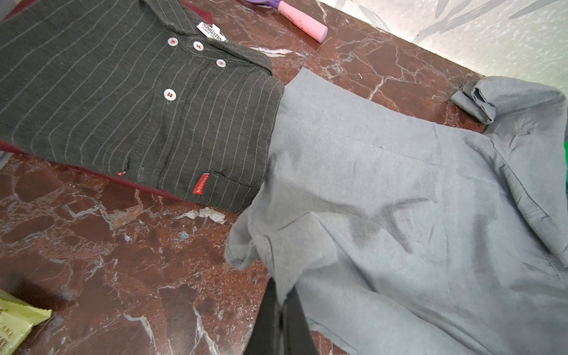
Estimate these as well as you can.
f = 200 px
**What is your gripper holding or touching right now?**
My gripper is pinching the edge of a grey piece of cloth.

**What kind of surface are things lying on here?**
A reddish-brown marbled surface

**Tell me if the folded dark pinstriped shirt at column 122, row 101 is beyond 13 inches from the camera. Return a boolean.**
False

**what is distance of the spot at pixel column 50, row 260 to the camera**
I'd estimate 7.7 inches.

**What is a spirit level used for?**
A spirit level is used to check whether a surface is perfectly horizontal or vertical.

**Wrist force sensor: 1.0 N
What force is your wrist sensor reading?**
My wrist sensor is reading 1.0 N.

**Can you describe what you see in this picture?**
A gripper has hold of a grey cloth spread on a brown marbled surface, beside a dark pinstriped shirt with white buttons, with part of a pink-handled object at the top.

